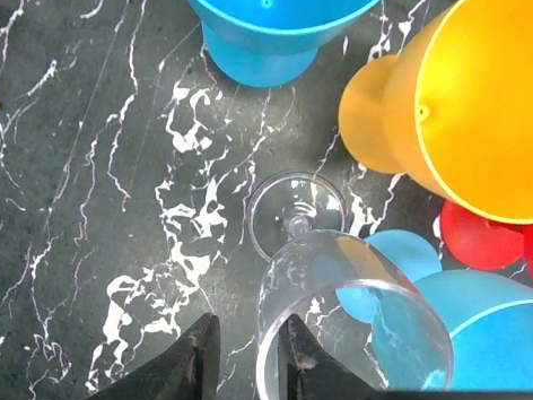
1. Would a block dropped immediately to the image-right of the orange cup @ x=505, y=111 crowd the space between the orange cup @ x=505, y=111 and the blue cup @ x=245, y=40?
no
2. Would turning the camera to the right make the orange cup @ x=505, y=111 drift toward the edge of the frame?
no
